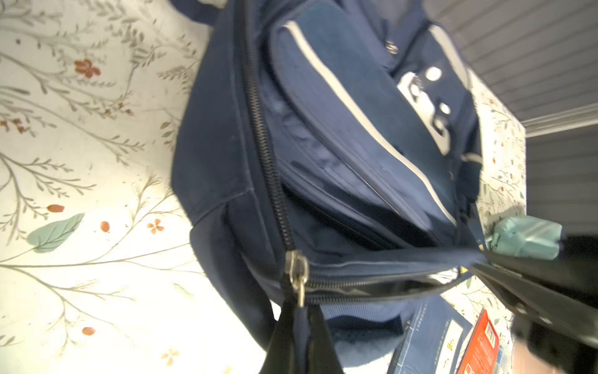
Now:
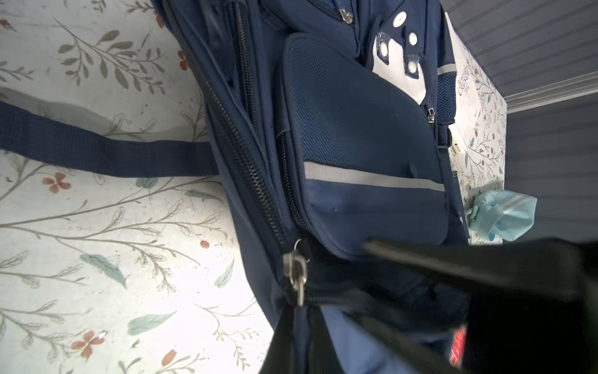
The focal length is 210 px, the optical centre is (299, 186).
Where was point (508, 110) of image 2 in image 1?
[527, 135]
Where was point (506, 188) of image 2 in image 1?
[529, 213]
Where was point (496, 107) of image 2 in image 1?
[514, 133]
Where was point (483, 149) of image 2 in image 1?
[502, 175]
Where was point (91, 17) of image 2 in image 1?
[182, 96]
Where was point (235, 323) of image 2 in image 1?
hidden
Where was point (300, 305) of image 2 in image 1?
on the gripper
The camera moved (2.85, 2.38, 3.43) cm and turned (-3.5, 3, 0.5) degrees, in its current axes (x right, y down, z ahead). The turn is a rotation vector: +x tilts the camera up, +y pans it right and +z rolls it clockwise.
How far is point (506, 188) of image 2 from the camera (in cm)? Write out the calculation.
Match in image 1: (529, 213)
Lens distortion: small
Corrected for the turn = (529, 213) rotated by (3.5, -3, -0.5) degrees = (505, 197)
Parallax in y = 197 - 188 = 9 px, too small to triangulate
Estimated depth ≈ 65.4 cm
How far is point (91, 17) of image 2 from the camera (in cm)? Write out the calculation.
Match in image 1: (182, 96)
Lens distortion: small, but non-square pixels can throw off triangulation
Estimated depth ≈ 14.7 cm
